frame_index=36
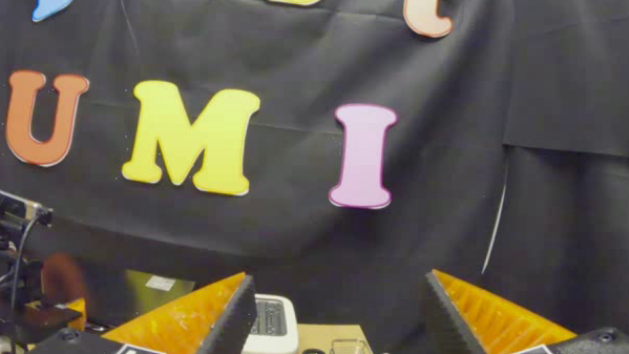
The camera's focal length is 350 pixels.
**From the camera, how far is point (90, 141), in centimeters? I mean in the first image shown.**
Roughly 73.9 cm

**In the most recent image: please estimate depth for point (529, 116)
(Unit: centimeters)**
Roughly 77.3 cm

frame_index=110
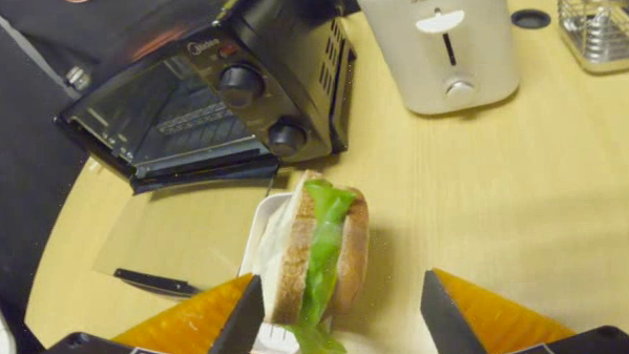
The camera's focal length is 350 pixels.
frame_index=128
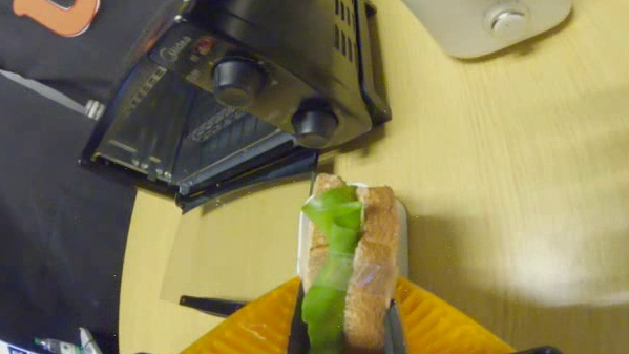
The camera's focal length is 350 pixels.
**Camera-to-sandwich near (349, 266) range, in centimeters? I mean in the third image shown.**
Roughly 11.6 cm

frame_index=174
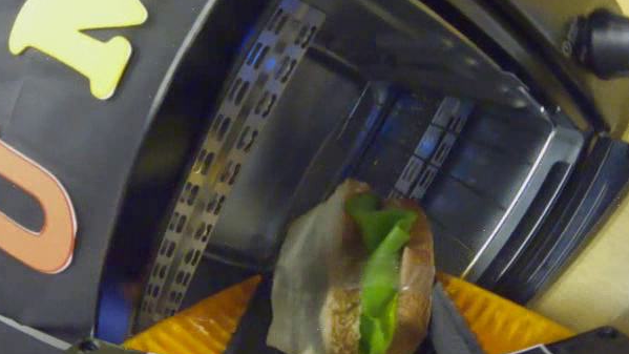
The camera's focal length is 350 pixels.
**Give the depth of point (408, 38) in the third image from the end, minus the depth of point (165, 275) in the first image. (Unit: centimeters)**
-57.6 cm

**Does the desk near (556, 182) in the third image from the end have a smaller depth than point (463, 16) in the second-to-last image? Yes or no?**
No

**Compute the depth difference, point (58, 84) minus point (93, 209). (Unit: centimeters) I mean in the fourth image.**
Roughly -9.9 cm

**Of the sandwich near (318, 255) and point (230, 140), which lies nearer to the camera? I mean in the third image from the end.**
The sandwich near (318, 255)

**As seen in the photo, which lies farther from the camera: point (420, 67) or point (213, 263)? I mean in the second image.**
Point (213, 263)

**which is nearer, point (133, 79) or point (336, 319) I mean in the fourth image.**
Point (336, 319)

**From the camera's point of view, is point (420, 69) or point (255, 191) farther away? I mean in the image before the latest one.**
Point (255, 191)

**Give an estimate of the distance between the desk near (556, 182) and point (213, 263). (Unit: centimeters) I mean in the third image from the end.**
Roughly 32.7 cm

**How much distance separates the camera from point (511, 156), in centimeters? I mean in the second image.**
Roughly 24.6 cm

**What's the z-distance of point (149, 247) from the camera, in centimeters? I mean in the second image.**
Roughly 40.5 cm

